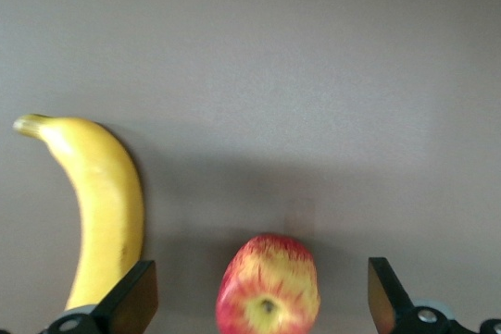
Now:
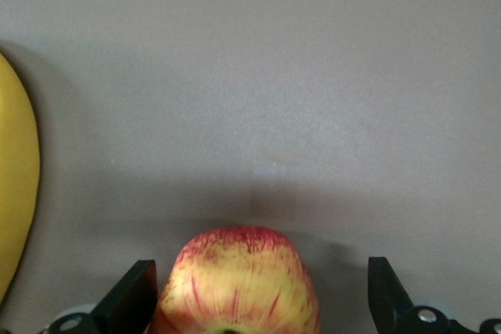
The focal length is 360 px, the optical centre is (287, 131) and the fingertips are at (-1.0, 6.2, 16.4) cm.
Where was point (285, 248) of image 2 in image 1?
[310, 262]
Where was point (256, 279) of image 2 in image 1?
[294, 277]
